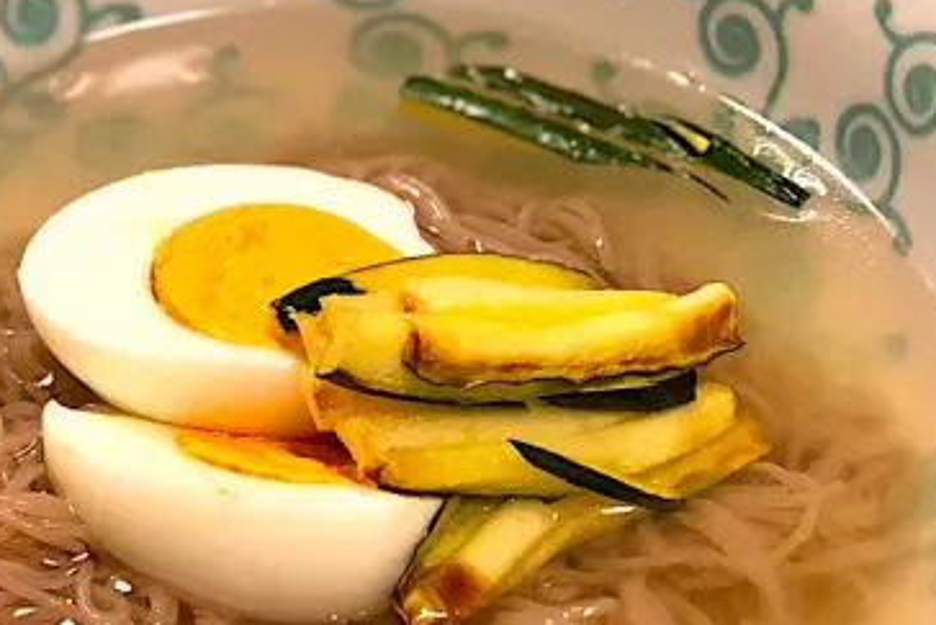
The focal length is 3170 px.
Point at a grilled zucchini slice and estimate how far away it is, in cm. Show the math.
Position in the image: (497, 438)
Edge pixels: (343, 443), (734, 423)
Span in the image = √((734 − 343)² + (443 − 423)²) = 392 px
True span ≈ 5.3 cm
Distance = focal length × true span ÷ span in the image = 3170 × 5.3 ÷ 392 = 42.9 cm
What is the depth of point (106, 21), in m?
0.527
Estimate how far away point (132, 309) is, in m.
0.463
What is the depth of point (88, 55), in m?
0.530
